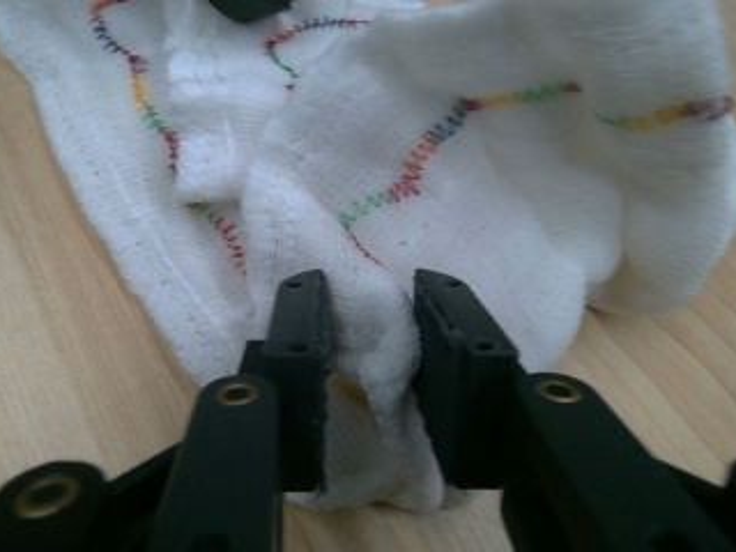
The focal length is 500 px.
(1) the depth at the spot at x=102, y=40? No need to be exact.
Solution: about 14 cm
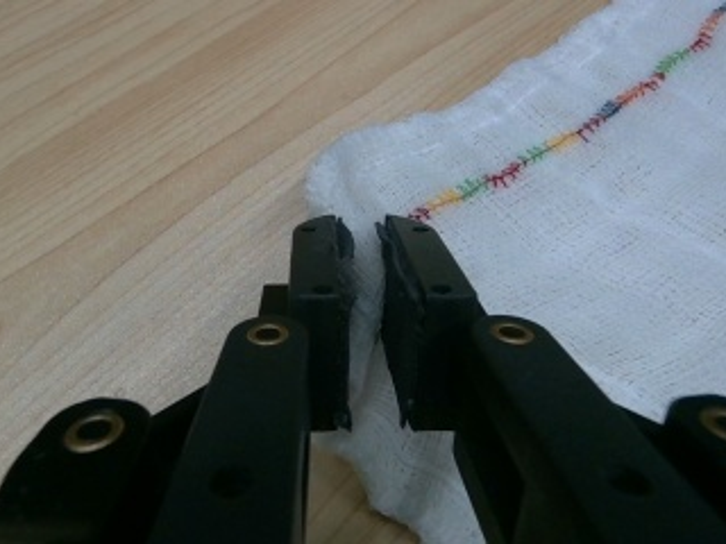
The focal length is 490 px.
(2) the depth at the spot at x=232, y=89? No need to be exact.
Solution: about 15 cm
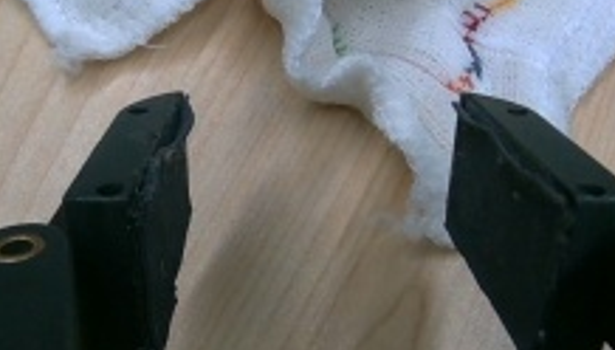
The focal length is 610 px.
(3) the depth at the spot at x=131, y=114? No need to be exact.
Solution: about 9 cm
